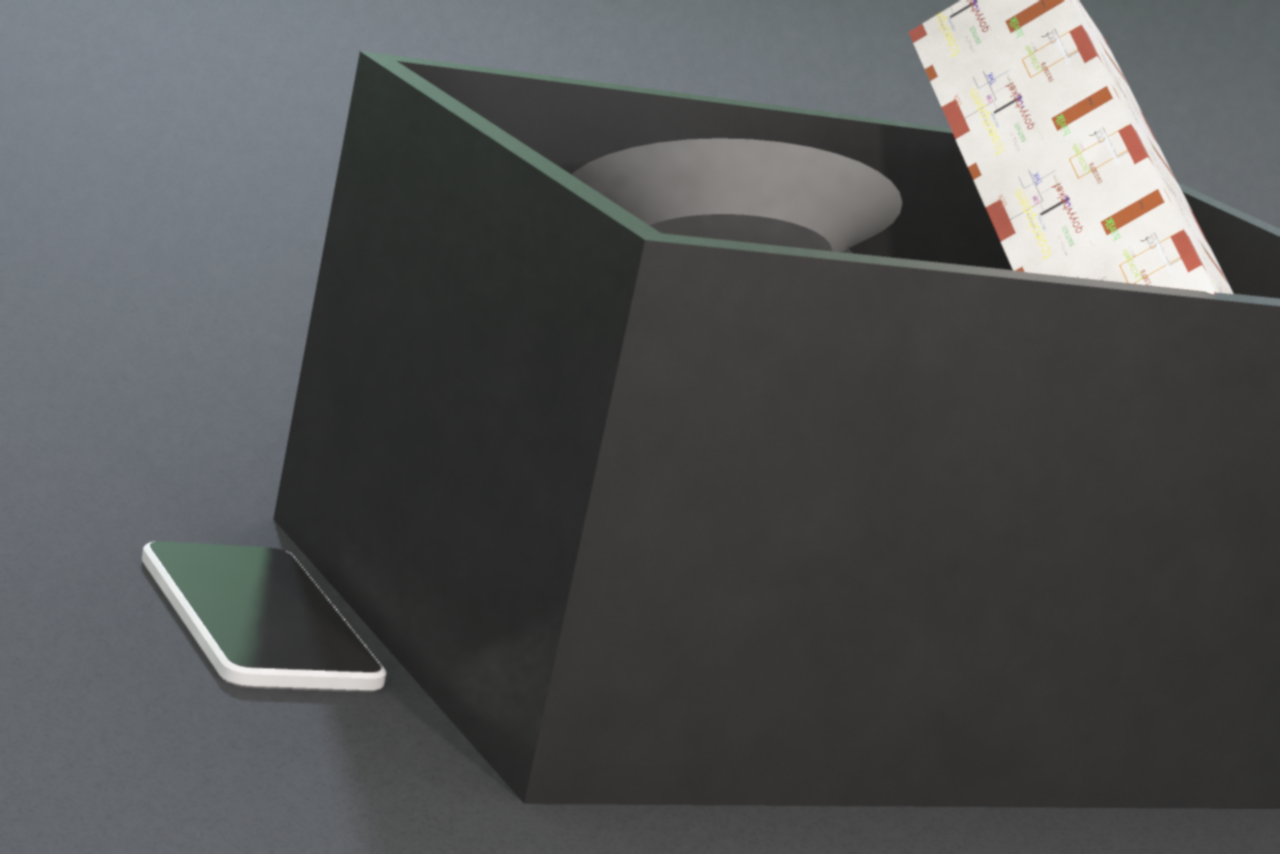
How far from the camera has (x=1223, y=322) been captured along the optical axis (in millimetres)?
1187

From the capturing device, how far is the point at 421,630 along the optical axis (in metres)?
1.22

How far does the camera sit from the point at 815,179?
4.131 feet

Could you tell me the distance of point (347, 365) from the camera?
4.294 ft

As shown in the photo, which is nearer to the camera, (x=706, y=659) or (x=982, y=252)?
(x=706, y=659)

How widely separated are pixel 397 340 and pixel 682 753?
0.754 feet

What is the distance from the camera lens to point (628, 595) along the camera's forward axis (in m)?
1.11

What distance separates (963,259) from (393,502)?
36.1cm

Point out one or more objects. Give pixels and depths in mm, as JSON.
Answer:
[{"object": "plate", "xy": [748, 192], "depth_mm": 1257}, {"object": "box", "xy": [1061, 146], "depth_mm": 1269}]

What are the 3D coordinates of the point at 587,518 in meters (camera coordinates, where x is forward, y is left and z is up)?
(1.094, 0.019, -0.033)

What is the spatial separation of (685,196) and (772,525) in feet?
0.63

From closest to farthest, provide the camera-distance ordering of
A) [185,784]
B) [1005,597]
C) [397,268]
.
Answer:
1. [185,784]
2. [1005,597]
3. [397,268]

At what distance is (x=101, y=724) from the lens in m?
1.11

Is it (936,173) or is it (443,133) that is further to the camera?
(936,173)

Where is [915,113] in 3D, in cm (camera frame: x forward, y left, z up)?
(297.0, -27.2, 31.0)

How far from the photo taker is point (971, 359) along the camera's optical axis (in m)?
1.14

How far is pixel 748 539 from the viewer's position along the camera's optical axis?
112.7 cm

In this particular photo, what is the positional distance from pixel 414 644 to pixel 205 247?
673 millimetres
